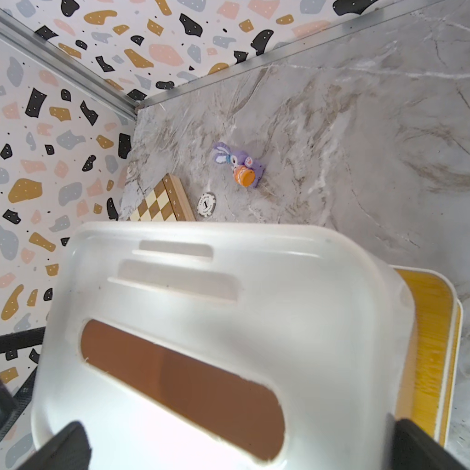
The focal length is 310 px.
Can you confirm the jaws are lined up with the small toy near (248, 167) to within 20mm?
yes
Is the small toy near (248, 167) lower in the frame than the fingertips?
no
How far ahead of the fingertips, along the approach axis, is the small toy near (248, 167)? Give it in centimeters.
about 38.8cm
